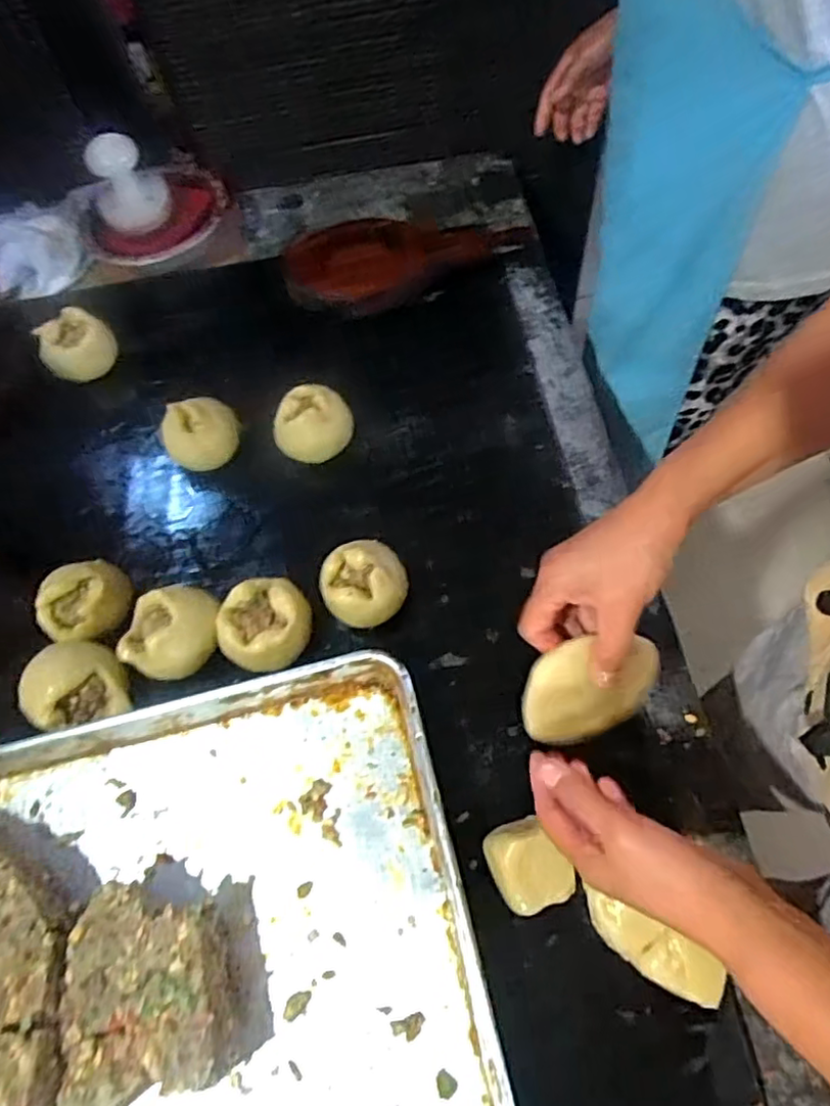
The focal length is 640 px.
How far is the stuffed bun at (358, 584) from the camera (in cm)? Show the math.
Endpoints: (363, 539), (363, 630)
True size ≈ 8.1 cm
Apparent size = 630 - 539 = 91 px
Distance from the camera = focal length * true size / apparent size = 640 * 8.1 / 91 = 57.0 cm
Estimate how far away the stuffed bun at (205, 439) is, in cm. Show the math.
Endpoints: (159, 434), (241, 434)
True size ≈ 8.2 cm
Apparent size = 241 - 159 = 82 px
Distance from the camera = focal length * true size / apparent size = 640 * 8.2 / 82 = 64.0 cm
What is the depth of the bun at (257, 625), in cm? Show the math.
Endpoints: (216, 625), (312, 625)
True size ≈ 8.4 cm
Apparent size = 312 - 216 = 96 px
Distance from the camera = focal length * true size / apparent size = 640 * 8.4 / 96 = 56.0 cm
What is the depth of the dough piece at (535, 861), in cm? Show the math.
Endpoints: (509, 823), (548, 909)
True size ≈ 6.8 cm
Apparent size = sqrt((548 - 509)^2 + (909 - 823)^2) = 94 px
Distance from the camera = focal length * true size / apparent size = 640 * 6.8 / 94 = 46.3 cm
